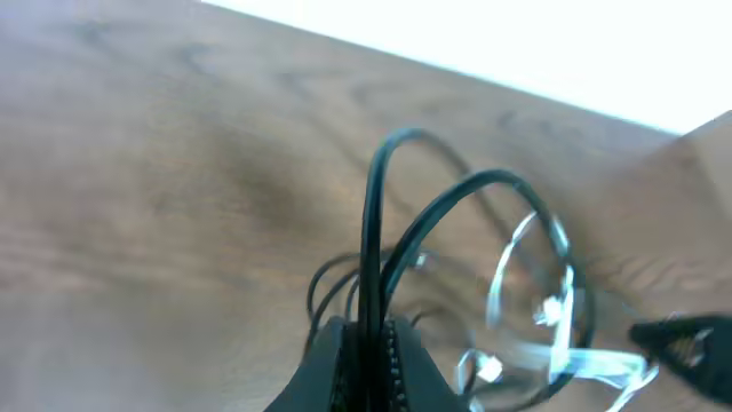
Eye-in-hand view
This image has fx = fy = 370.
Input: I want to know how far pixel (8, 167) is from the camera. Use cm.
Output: 29.0 centimeters, roughly.
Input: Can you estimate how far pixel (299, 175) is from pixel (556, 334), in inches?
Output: 13.8 inches
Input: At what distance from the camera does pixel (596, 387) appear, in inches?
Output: It's about 17.0 inches away.
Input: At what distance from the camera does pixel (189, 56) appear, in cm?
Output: Close to 40.0 centimeters.
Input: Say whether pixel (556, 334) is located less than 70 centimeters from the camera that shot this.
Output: Yep.
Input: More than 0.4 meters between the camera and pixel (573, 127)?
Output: Yep.
